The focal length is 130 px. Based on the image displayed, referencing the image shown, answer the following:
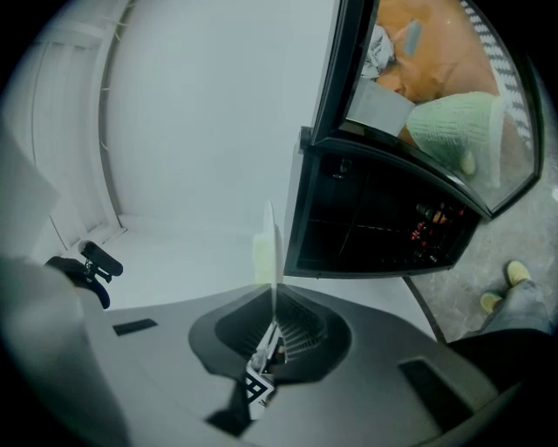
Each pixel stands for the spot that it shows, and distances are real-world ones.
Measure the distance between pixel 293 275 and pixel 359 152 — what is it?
0.360 m

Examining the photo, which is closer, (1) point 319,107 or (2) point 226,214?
(1) point 319,107

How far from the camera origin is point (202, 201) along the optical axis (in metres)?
0.817

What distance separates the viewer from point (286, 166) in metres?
0.693

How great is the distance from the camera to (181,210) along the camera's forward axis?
861mm

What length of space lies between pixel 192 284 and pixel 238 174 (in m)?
0.710

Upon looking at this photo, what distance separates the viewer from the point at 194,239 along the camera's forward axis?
974 mm

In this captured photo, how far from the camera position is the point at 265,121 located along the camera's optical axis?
587 millimetres

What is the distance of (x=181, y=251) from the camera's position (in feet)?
2.851

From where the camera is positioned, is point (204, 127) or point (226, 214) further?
point (226, 214)

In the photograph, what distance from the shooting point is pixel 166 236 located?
3.196 feet

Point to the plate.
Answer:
[270,249]

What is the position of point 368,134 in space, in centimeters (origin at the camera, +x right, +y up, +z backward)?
(13.8, 13.2, -15.6)

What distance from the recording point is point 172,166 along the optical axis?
70.7 centimetres

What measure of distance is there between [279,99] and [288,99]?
0.044 m

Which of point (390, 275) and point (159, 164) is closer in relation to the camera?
point (390, 275)

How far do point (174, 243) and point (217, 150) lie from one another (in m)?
0.818

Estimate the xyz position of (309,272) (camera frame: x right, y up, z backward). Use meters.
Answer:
(0.097, -0.157, -0.380)
